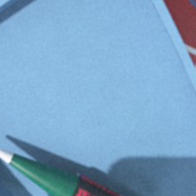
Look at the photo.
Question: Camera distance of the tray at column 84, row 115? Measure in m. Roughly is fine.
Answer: I'd say 0.14 meters.

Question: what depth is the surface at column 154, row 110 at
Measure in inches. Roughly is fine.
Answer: 5 inches.

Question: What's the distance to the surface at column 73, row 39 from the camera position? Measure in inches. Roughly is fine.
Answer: The depth is 5 inches.

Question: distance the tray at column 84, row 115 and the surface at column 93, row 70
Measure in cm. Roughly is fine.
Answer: Around 2 centimeters.

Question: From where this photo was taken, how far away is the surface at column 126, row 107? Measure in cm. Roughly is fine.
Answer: It's about 14 centimeters away.

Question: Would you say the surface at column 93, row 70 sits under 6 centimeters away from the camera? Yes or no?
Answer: no

